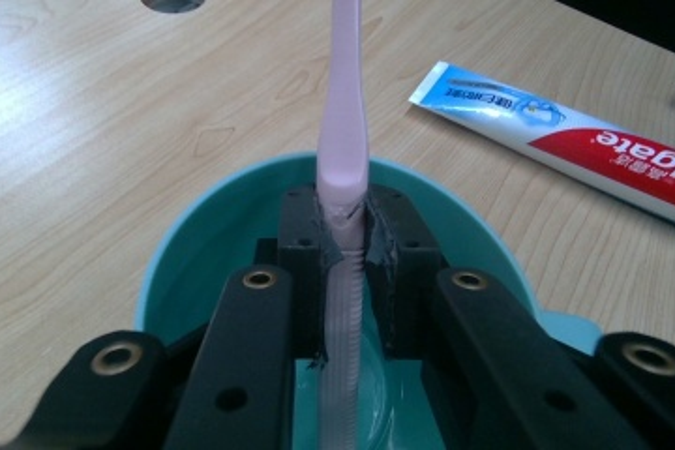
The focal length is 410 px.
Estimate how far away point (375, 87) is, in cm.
28.0
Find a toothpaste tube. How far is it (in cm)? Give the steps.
Position in the image: (576, 126)
Edge pixels: (558, 169), (583, 112)
Span in the image = √((583 − 558)² + (169 − 112)²) = 62 px
Real span ≈ 3.7 cm
Depth = focal length × real span ÷ span in the image = 410 × 3.7 ÷ 62 = 24.5 cm
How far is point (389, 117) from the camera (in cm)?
26.5
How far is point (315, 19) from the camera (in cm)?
31.3
